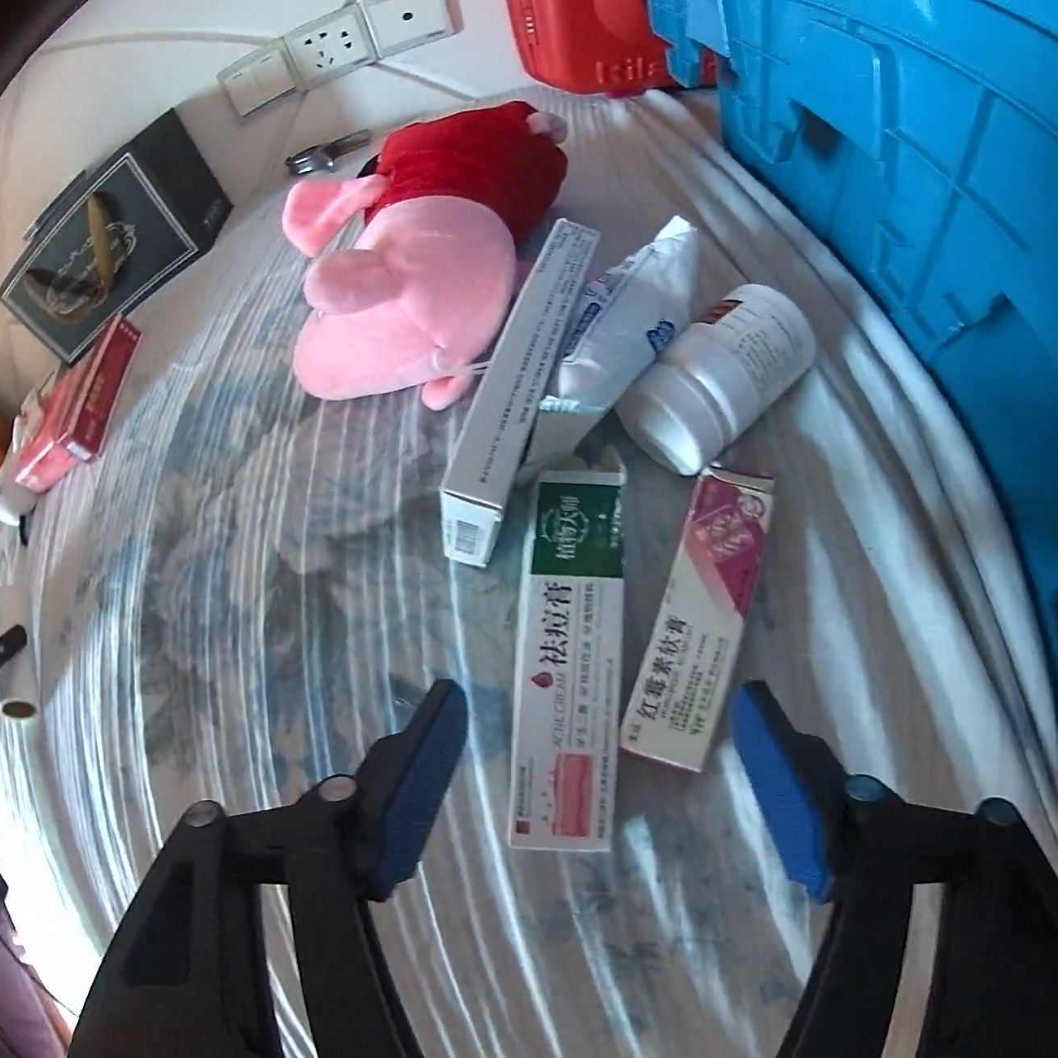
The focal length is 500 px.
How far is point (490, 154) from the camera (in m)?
0.18
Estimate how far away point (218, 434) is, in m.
0.23
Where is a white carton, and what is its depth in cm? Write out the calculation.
Location: (679, 696)
Edge pixels: (662, 603), (743, 628)
Size in pixels = sqrt((743 - 662)**2 + (628 - 603)**2) = 85 px
True size ~ 2.8 cm
Depth = focal length * true size / size in pixels = 500 * 2.8 / 85 = 16.5 cm
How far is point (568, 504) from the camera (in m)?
0.17
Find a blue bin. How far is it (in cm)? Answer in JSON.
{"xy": [941, 200], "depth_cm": 8.4}
